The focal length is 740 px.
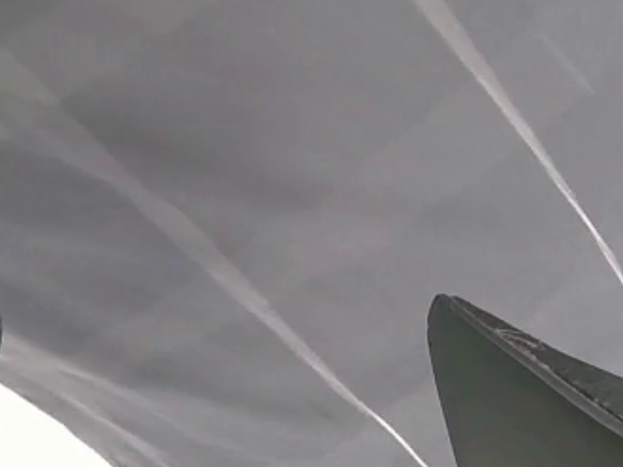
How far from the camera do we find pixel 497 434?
11.9 cm

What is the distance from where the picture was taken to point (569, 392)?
0.10m

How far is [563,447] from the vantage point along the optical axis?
0.10 m

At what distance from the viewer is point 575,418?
0.09 m

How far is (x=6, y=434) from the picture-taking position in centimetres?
36.4

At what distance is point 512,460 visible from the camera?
0.11 m

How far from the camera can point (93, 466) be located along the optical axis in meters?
0.39

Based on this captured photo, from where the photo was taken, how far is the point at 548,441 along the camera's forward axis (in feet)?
0.33

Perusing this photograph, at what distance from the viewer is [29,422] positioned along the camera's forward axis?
14.48 inches
